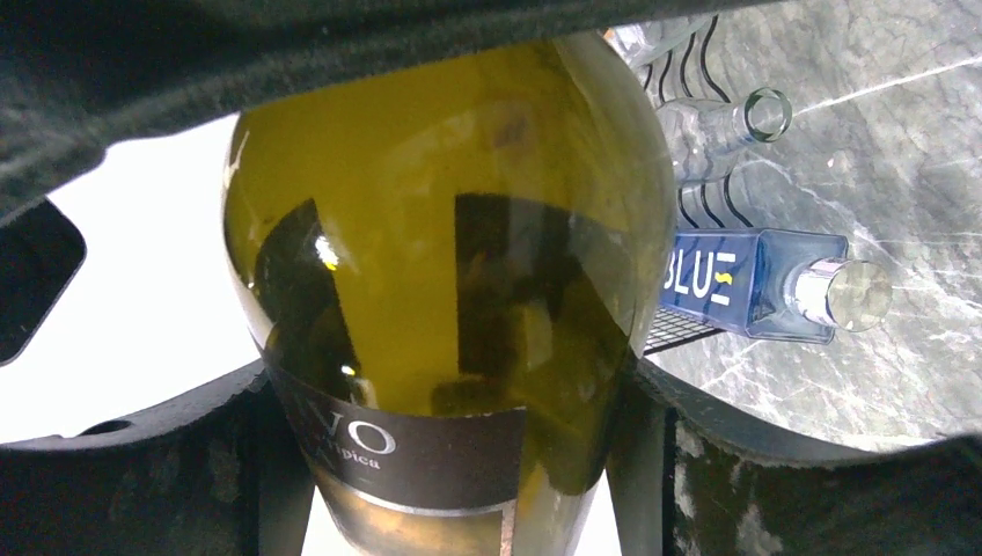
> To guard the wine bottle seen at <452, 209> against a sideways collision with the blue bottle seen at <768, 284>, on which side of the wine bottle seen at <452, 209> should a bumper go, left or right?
right
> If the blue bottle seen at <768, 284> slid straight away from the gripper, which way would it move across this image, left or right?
right
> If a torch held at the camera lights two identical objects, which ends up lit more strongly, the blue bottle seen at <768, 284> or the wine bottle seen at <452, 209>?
the wine bottle
